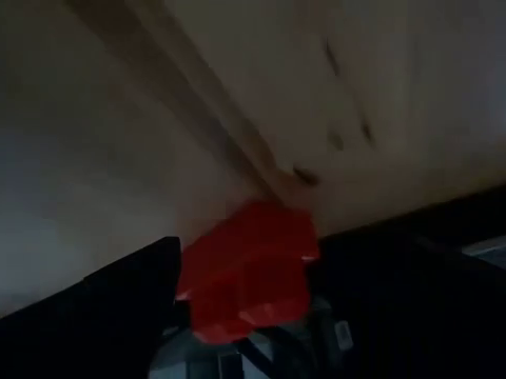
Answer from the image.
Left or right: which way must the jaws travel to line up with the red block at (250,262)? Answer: Left.
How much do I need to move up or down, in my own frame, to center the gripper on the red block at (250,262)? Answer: Down 0.8 centimeters.
